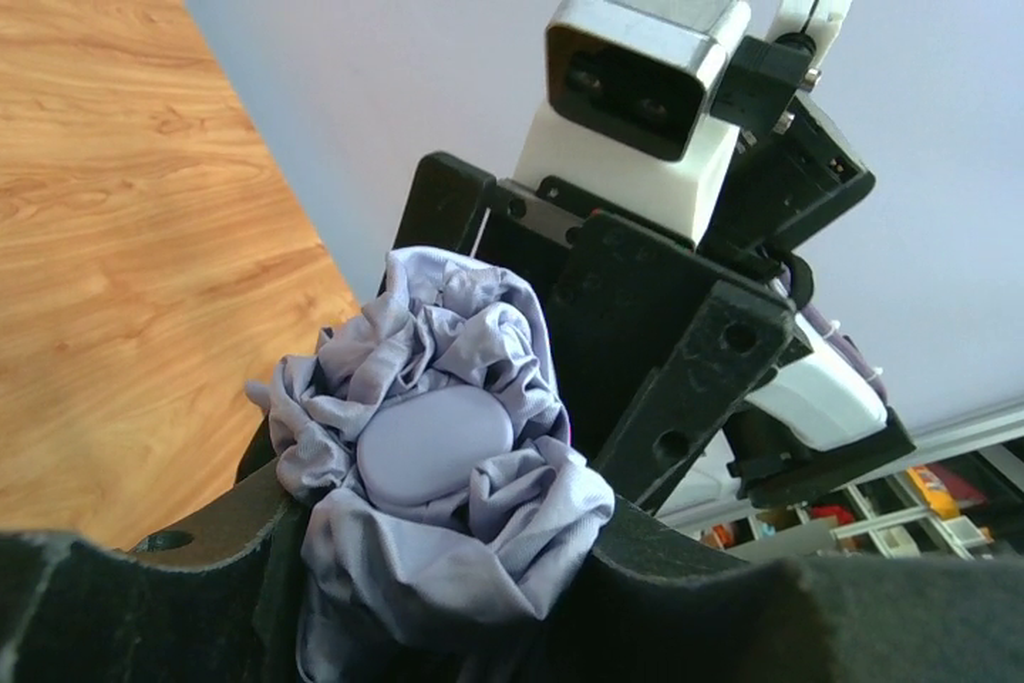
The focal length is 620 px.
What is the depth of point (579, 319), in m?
0.180
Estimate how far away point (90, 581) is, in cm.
3.6
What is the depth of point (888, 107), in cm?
63.2
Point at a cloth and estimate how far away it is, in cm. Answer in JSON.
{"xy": [427, 584], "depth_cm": 7.9}
